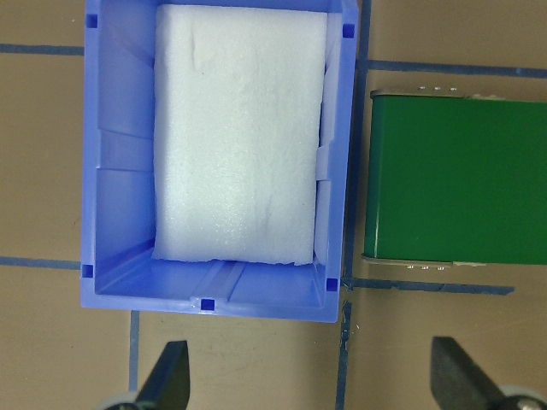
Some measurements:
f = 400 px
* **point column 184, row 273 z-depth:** 37 cm.
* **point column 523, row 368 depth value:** 45 cm.
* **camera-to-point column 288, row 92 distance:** 39 cm.
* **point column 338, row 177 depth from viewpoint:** 29 cm.
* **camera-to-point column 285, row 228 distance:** 40 cm.
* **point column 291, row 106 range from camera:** 39 cm.
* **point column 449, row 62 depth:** 42 cm.
